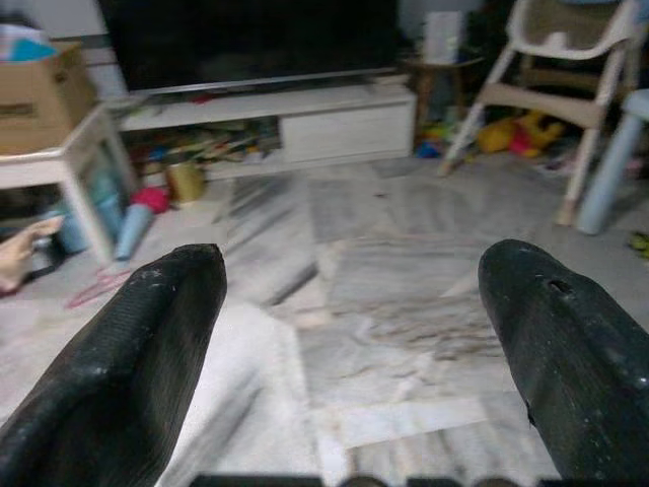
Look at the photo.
**Question:** Pixel (249,371) is how far from the camera (cm)?
**Answer:** 101.0

**Question:** nearer the camera? pixel (76,348) or pixel (91,196)
**Answer:** pixel (76,348)

**Question:** Of pixel (431,359) and pixel (531,320), which lies nearer to the camera?
**Answer:** pixel (531,320)

**Question:** Tell me the distance from the camera to pixel (341,451). Give it in cm.
**Answer:** 85.2

**Question:** Tell me the distance from the camera to pixel (295,416). Give it in cm.
**Answer:** 91.6

**Question:** Can you estimate how far pixel (295,416) is from pixel (531,320) (cm)?
**Answer:** 92.3

